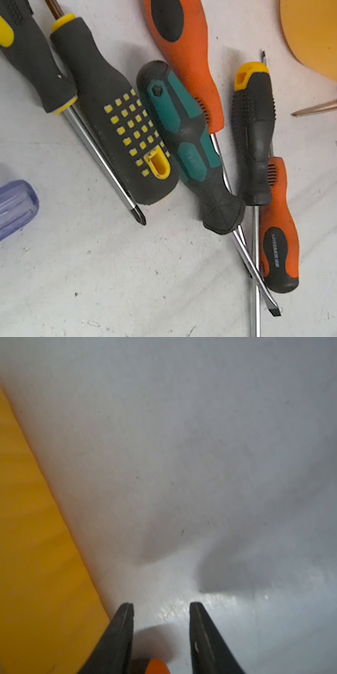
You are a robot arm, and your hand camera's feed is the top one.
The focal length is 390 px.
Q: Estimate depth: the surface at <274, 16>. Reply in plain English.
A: Looks like 30.2 cm.
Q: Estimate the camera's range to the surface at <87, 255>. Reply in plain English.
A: It's 19.3 cm away.
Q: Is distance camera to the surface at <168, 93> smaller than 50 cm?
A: Yes.
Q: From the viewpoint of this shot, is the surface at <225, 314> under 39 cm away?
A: Yes.
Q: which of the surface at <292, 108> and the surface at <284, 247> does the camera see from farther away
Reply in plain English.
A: It's the surface at <292, 108>.
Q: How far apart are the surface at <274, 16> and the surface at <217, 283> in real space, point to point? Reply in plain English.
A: Just about 19.3 cm.
